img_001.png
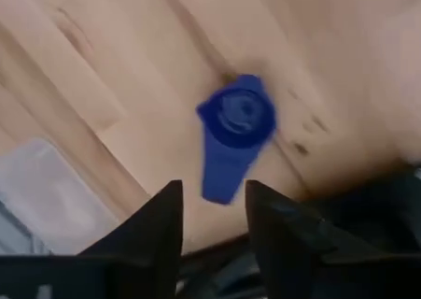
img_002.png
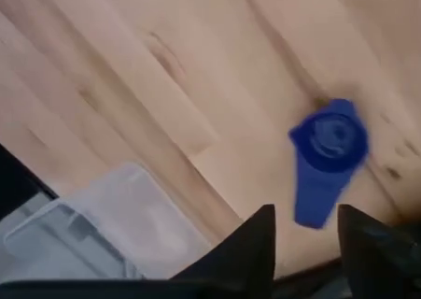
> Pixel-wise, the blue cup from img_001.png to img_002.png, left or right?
right
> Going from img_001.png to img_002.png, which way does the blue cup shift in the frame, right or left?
right
